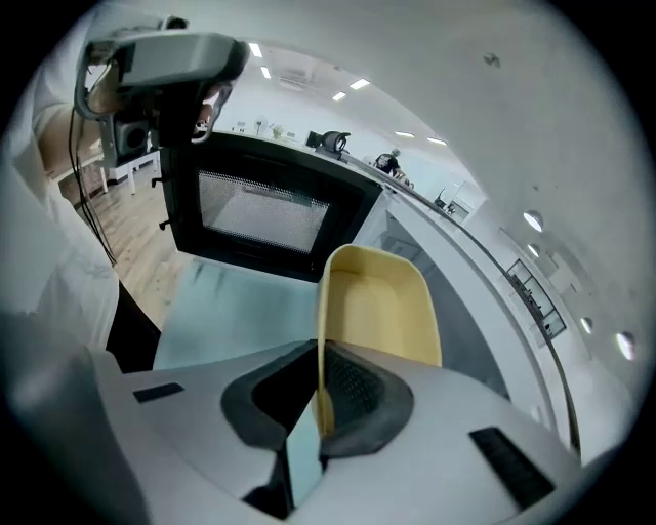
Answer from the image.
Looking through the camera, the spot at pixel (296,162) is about 169 millimetres away.
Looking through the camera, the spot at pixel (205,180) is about 194 millimetres away.
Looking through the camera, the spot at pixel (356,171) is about 178 millimetres away.
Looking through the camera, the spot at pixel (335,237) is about 276 millimetres away.
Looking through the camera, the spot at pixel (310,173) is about 182 millimetres away.
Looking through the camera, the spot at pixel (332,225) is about 257 millimetres away.
